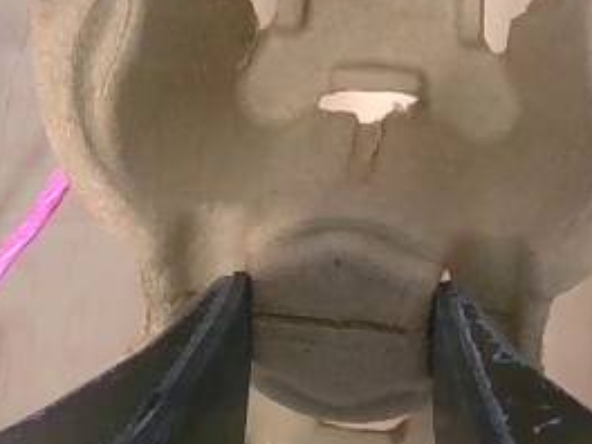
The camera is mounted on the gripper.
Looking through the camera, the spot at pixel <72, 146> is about 14 centimeters away.
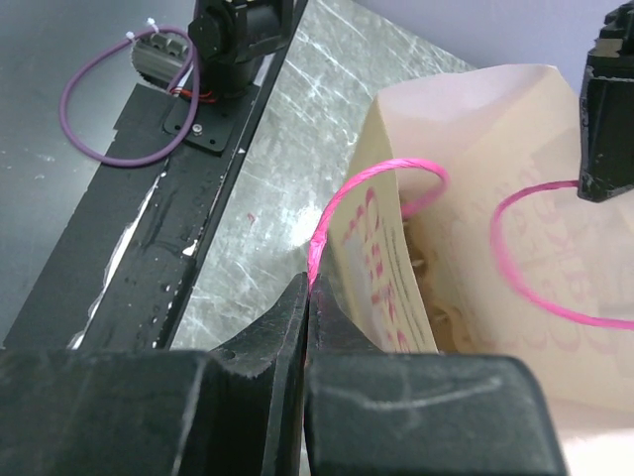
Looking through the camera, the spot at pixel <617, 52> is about 15 centimeters away.
